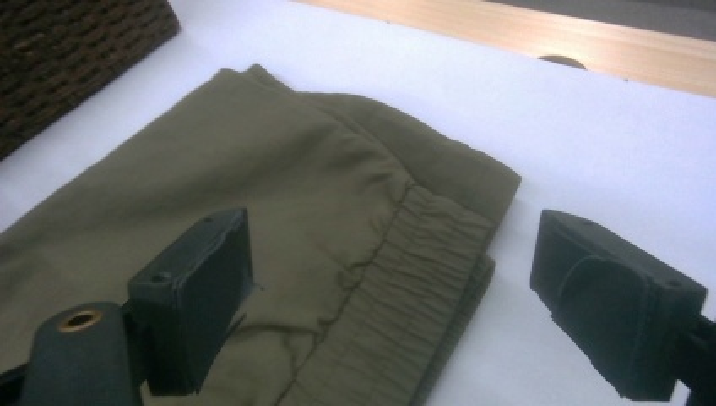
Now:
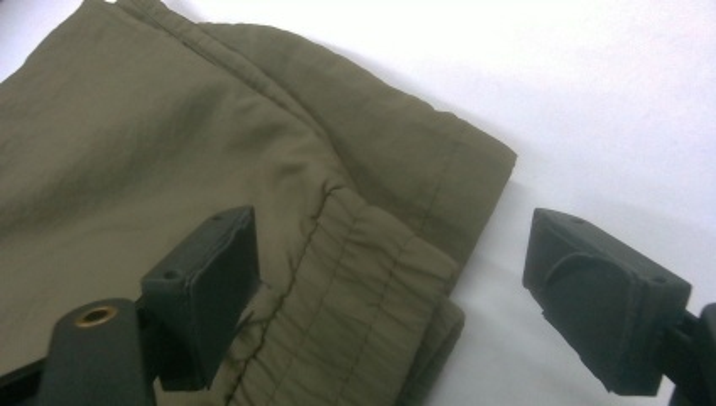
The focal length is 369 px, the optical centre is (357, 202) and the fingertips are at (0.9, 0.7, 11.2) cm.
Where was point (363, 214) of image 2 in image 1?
[434, 199]
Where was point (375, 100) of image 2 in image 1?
[433, 141]
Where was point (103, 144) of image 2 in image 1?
[238, 157]
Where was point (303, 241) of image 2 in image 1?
[391, 216]
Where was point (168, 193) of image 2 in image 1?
[277, 195]
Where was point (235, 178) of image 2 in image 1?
[330, 187]
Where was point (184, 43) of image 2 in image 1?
[302, 100]
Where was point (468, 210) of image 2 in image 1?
[493, 207]
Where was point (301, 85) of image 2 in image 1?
[380, 131]
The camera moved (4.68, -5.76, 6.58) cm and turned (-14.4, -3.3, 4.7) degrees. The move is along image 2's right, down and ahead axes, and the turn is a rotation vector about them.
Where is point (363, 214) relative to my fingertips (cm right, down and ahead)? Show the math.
In image 1: (434, 199)
Lens distortion: small
Without the rotation = (434, 199) rotated by (14.4, 3.3, -4.7) degrees = (455, 96)
Disparity in y = 96 - 214 = -118 px
Pixels from centre = 96 - 202 = -106 px
Depth = (focal length × move down - pixels from centre × move ahead) / disparity = (369 × (-5.76) - (-106) × 6.58) / (-118) = (-2125.44 - (-697.48)) / (-118) = -1427.96 / (-118) = 12.1 cm
Right of the camera = (x - centre x) × depth / focal length = (363 - 357) × 12.1 / 369 = 0.2 cm
Down from the camera = (y - centre y) × depth / focal length = (214 - 202) × 12.1 / 369 = 0.4 cm
Offset = (right, down, depth) - fingertips = (0.2, 0.4, 12.1) - (0.9, 0.7, 11.2) = (-0.7, -0.3, 0.9) cm
Between the fingers? maybe
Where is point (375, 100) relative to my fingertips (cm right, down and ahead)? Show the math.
In image 1: (433, 141)
Lens distortion: small
Without the rotation = (433, 141) rotated by (14.4, 3.3, -4.7) degrees = (453, 30)
Disparity in x = 453 - 375 = 78 px
Pixels from centre = 453 - 357 = 96 px
Depth = (focal length × move right - pixels from centre × move ahead) / disparity = (369 × 4.68 - 96 × 6.58) / 78 = (1726.92 - 631.68) / 78 = 1095.24 / 78 = 14.0 cm
Right of the camera = (x - centre x) × depth / focal length = (375 - 357) × 14.0 / 369 = 0.7 cm
Down from the camera = (y - centre y) × depth / focal length = (100 - 202) × 14.0 / 369 = -3.9 cm
Offset = (right, down, depth) - fingertips = (0.7, -3.9, 14.0) - (0.9, 0.7, 11.2) = (-0.2, -4.6, 2.8) cm
Between the fingers? no
